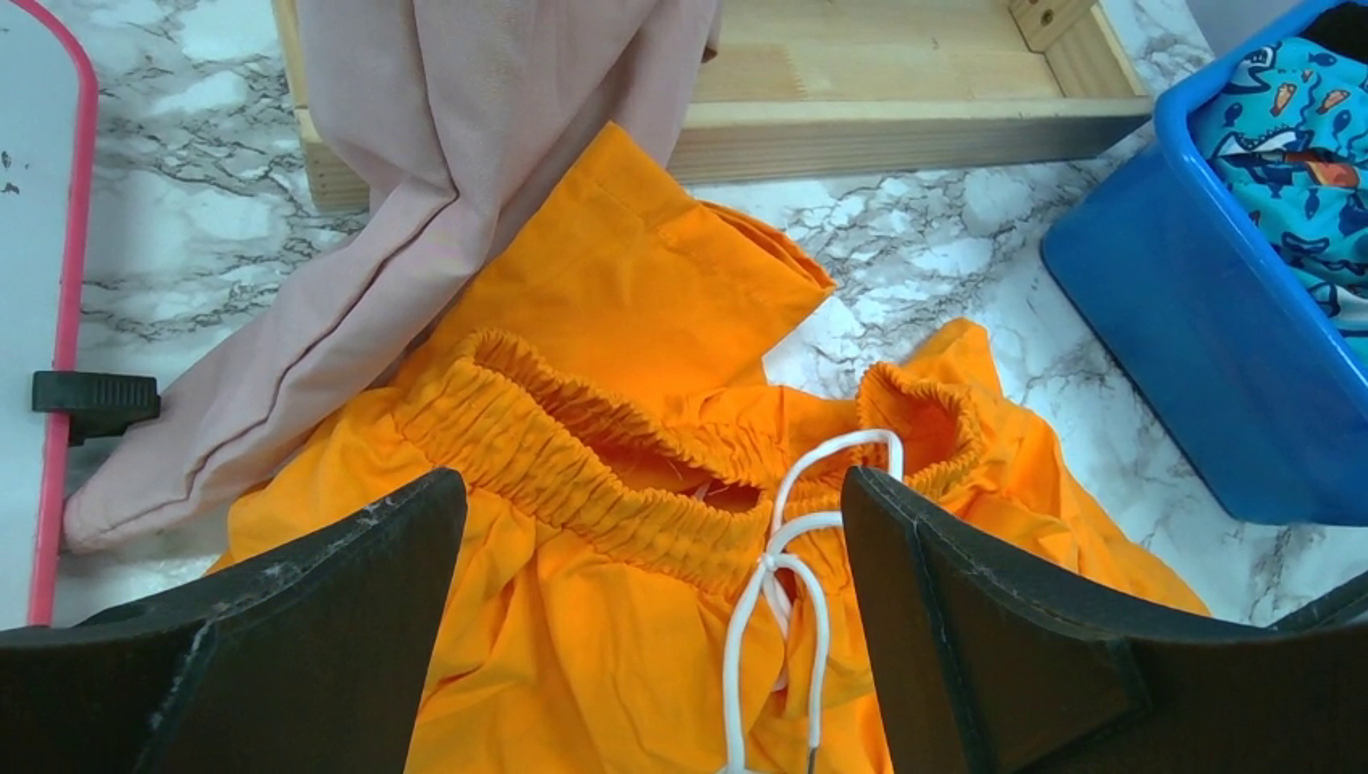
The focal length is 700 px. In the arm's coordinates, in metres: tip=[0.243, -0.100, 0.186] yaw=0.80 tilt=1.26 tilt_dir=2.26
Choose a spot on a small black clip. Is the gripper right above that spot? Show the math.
Small black clip: at (112, 402)
Where the gripper would land: (554, 559)
Gap right in the image: about -0.149 m
Gap up in the image: about 0.045 m
Image right, in the arm's axes = (cos(yaw), sin(yaw)) = (cos(0.80), sin(0.80)) = (0.697, 0.717)
Image up, in the arm's axes = (-sin(yaw), cos(yaw)) = (-0.717, 0.697)
Move = gap right * image right + gap up * image up = -0.149 * (0.697, 0.717) + 0.045 * (-0.717, 0.697) = (-0.136, -0.075) m
Goal = tip + move = (0.243, -0.100) + (-0.136, -0.075) = (0.107, -0.175) m
Length of the move = sqrt((-0.136)^2 + (-0.075)^2) = 0.155 m
Lined up (within 0.02 m)? 0.155 >= 0.02, so no
